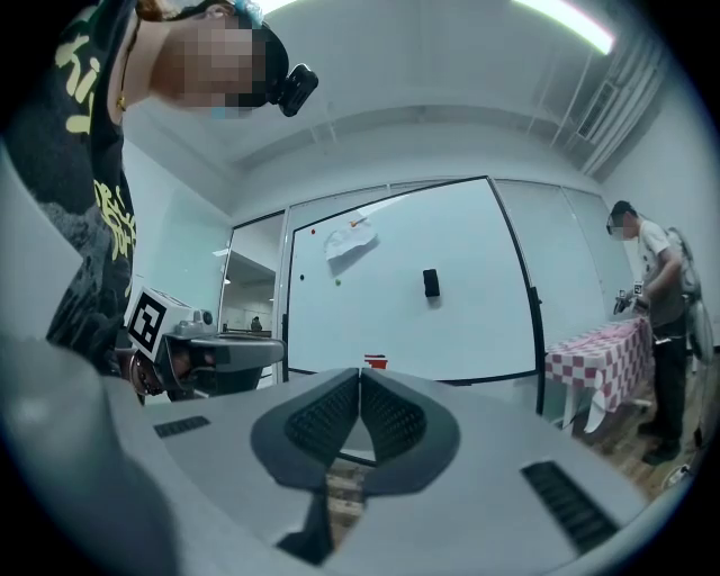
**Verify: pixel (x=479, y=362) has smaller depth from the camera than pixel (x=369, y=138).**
yes

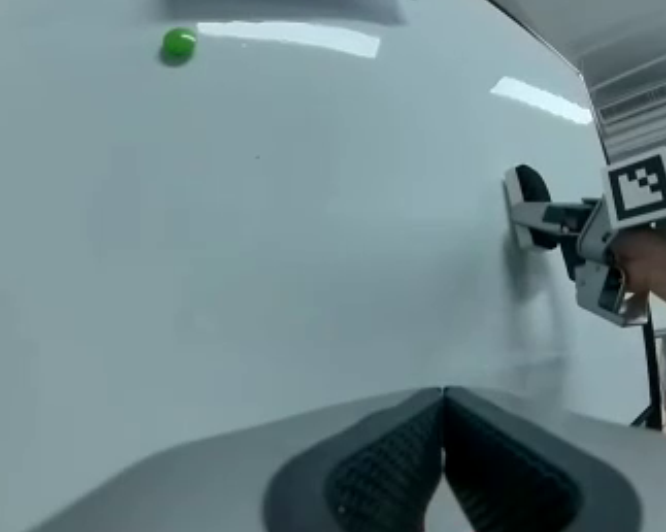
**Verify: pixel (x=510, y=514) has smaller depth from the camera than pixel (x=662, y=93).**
yes

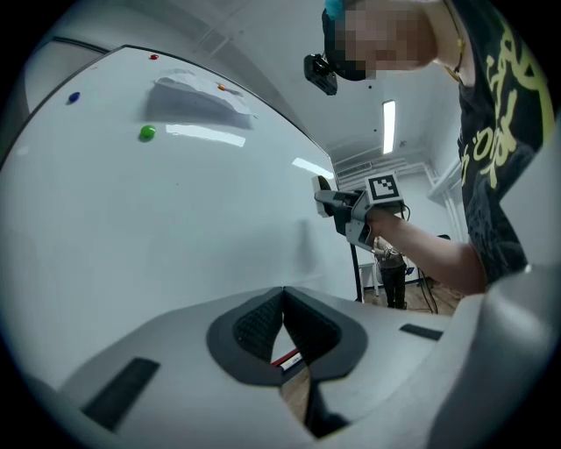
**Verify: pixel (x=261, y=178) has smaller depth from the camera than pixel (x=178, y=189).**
no

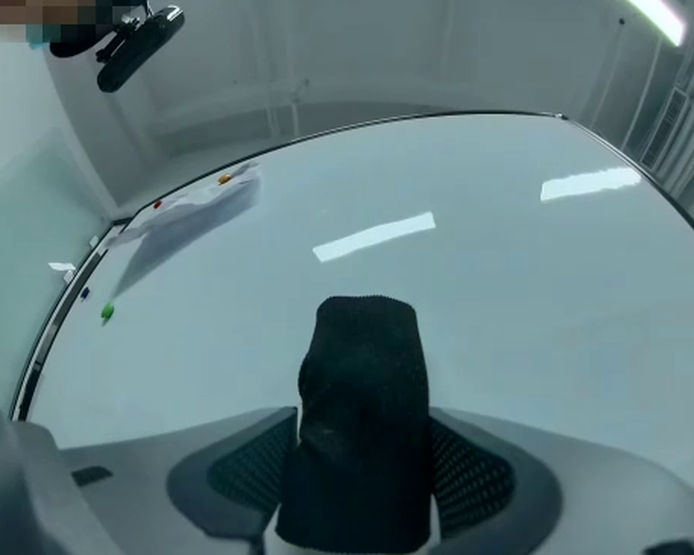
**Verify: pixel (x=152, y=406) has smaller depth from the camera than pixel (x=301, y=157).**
yes

